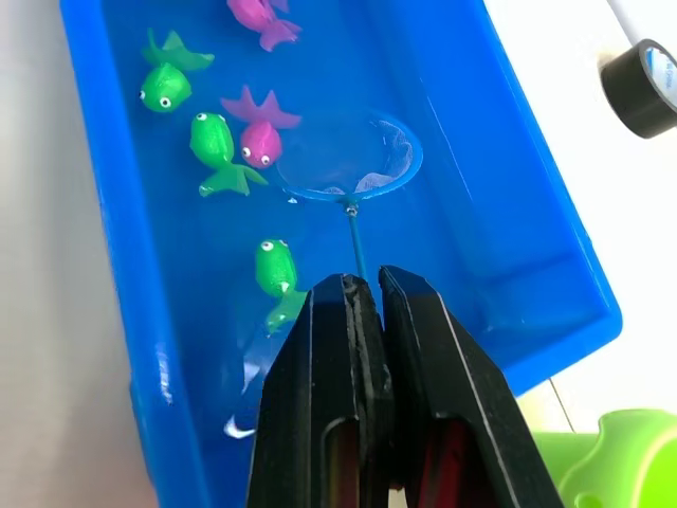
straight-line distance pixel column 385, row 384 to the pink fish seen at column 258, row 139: 5.6 inches.
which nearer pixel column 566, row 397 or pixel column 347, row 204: Pixel column 347, row 204.
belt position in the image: Belt not found.
